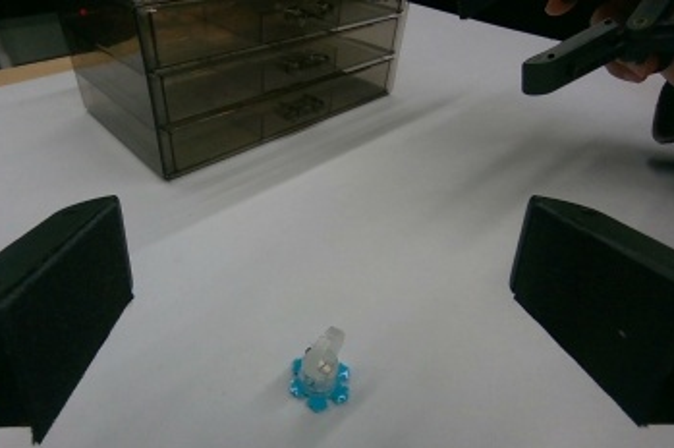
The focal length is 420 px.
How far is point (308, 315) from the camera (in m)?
0.199
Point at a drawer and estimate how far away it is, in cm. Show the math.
Position in the image: (194, 91)
Edges: (272, 50), (281, 90)
Span in pixels = √((281 - 272)² + (90 - 50)²) = 41 px
Real span ≈ 2.7 cm
Depth = focal length × real span / span in pixels = 420 × 2.7 / 41 = 27.7 cm
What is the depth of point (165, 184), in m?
0.273
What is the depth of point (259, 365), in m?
0.177
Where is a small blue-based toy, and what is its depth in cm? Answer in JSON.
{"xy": [321, 373], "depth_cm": 15.9}
